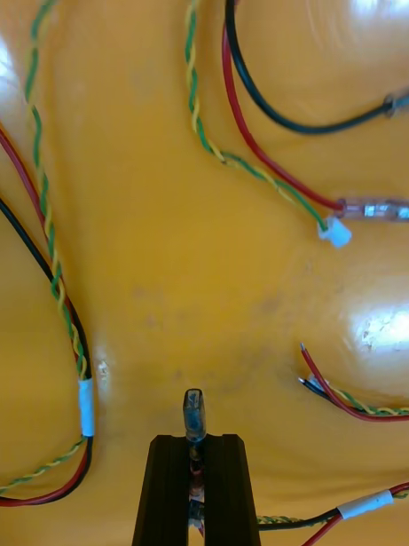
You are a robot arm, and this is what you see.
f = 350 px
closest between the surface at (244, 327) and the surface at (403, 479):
the surface at (244, 327)
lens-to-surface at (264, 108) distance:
3.3 in
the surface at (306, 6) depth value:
3.0 in
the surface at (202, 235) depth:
3.8 in
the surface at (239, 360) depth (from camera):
4.5 in
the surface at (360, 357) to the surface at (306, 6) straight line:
3.9 in
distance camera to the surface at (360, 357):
4.6 in
